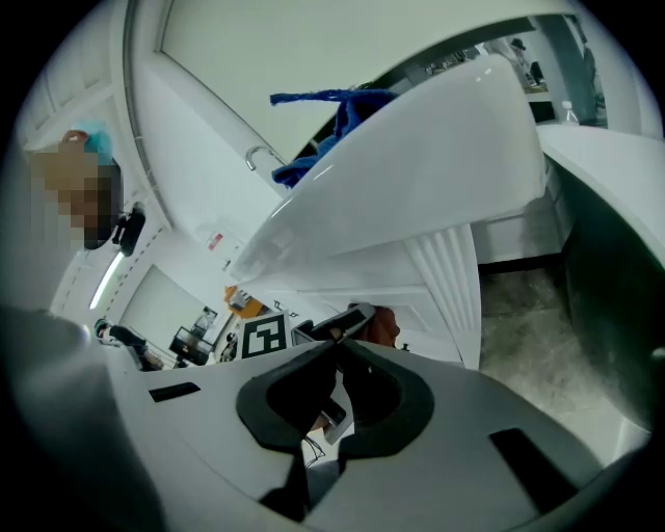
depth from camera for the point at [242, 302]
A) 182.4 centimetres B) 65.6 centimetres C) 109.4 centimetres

A) 182.4 centimetres

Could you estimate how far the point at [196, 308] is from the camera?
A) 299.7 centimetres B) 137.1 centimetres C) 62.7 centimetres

A) 299.7 centimetres

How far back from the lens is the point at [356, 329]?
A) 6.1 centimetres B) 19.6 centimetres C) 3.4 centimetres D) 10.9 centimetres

B) 19.6 centimetres

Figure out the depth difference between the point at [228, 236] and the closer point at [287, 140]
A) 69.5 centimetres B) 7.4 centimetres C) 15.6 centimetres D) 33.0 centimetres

A) 69.5 centimetres

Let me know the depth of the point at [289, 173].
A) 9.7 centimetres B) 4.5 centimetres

A) 9.7 centimetres

